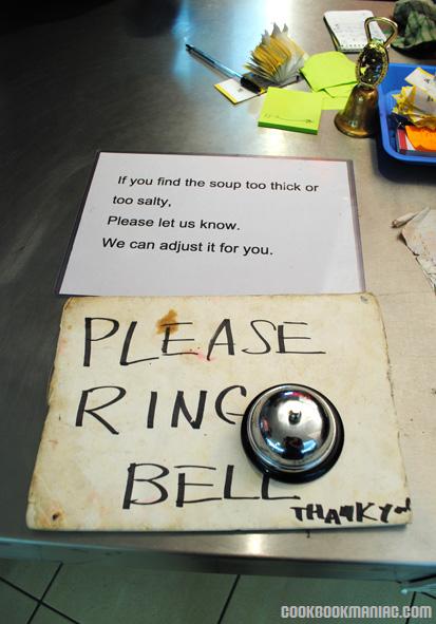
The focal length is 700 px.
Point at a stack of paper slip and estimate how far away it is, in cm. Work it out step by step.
Position in the image: (277, 57)
Edges: (269, 82), (286, 25)
Size in the image = √((286 − 269)² + (82 − 25)²) = 59 px
Actual size ≈ 7.6 cm
Depth = focal length × actual size ÷ size in the image = 700 × 7.6 ÷ 59 = 90.2 cm
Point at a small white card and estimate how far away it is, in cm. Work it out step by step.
Position in the image: (215, 228)
Edges: (76, 232), (357, 226)
Size in the image = √((357 − 76)² + (232 − 226)²) = 281 px
Actual size ≈ 31.1 cm
Depth = focal length × actual size ÷ size in the image = 700 × 31.1 ÷ 281 = 77.5 cm
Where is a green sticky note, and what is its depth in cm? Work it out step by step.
Position in the image: (291, 110)
Edges: (262, 109), (320, 112)
Size in the image = √((320 − 262)² + (112 − 109)²) = 58 px
Actual size ≈ 7.2 cm
Depth = focal length × actual size ÷ size in the image = 700 × 7.2 ÷ 58 = 86.9 cm
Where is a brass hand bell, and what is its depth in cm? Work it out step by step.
Position in the image: (366, 84)
Edges: (353, 135), (384, 17)
Size in the image = √((384 − 353)² + (135 − 17)²) = 122 px
Actual size ≈ 14.4 cm
Depth = focal length × actual size ÷ size in the image = 700 × 14.4 ÷ 122 = 82.6 cm
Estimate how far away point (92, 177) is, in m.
0.825
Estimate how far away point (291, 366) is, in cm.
67.1
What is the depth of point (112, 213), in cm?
79.3
